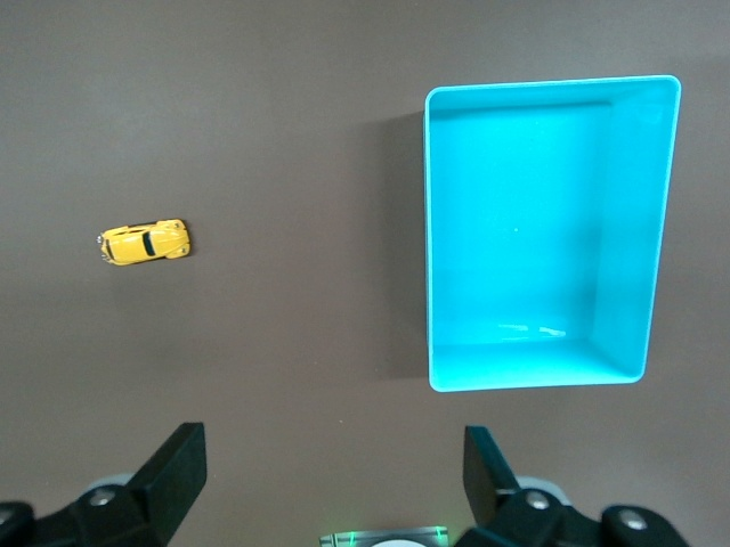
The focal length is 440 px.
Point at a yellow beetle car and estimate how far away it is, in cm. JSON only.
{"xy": [132, 244], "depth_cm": 52.8}
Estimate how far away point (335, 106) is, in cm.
51.6
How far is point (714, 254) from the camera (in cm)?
55.7
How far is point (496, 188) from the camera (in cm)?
54.0
